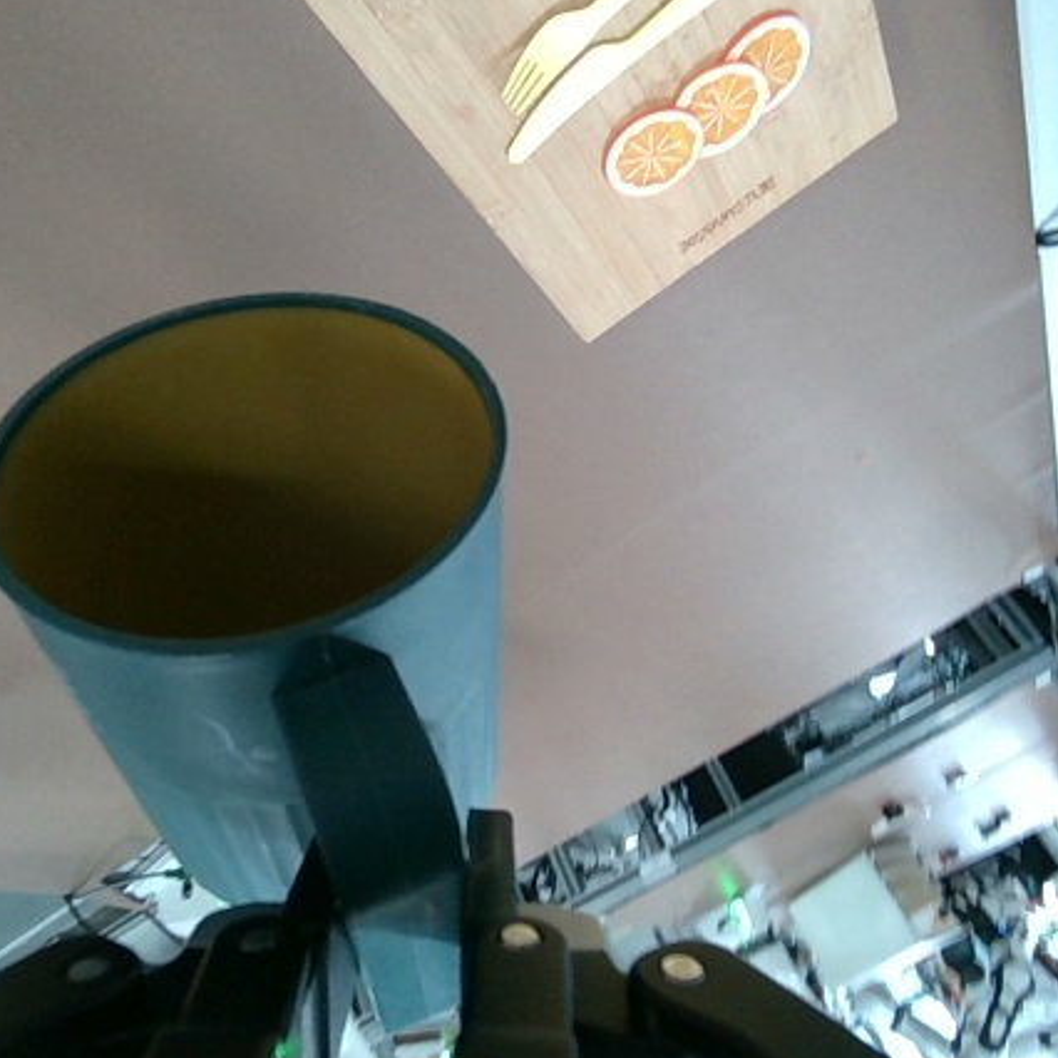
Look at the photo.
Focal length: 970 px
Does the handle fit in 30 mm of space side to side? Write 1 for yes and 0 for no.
1
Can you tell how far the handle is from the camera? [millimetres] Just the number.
121
